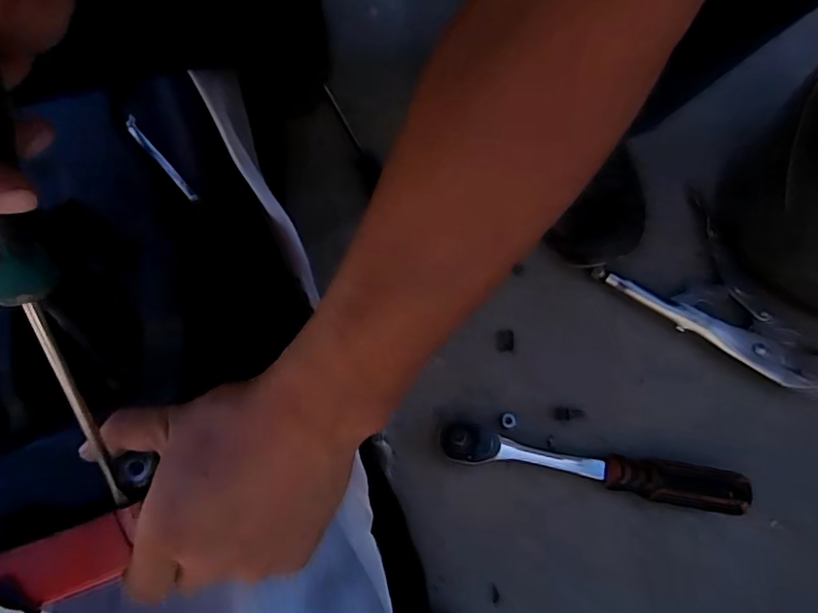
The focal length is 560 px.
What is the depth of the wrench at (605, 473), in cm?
47.5
